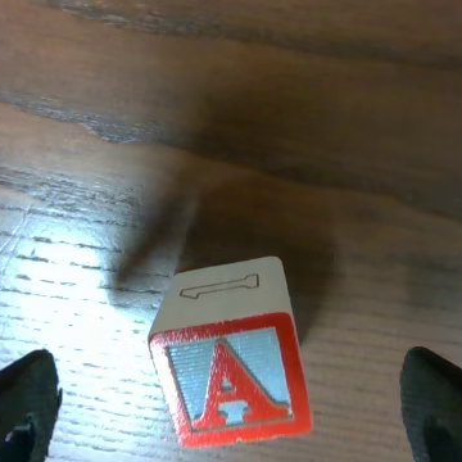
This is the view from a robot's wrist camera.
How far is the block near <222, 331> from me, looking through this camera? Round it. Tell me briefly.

About 8 cm.

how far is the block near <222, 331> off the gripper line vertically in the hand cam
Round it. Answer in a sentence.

Move 2 cm up.

